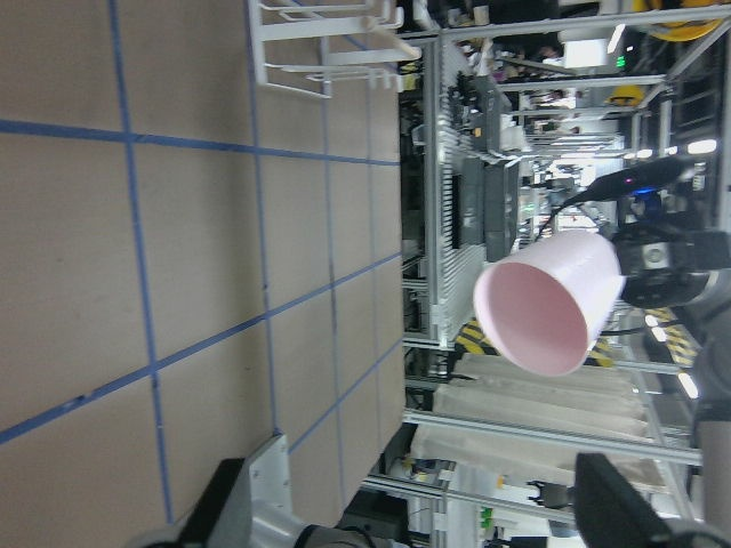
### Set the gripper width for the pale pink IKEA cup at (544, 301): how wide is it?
Approx. 11.0 centimeters.

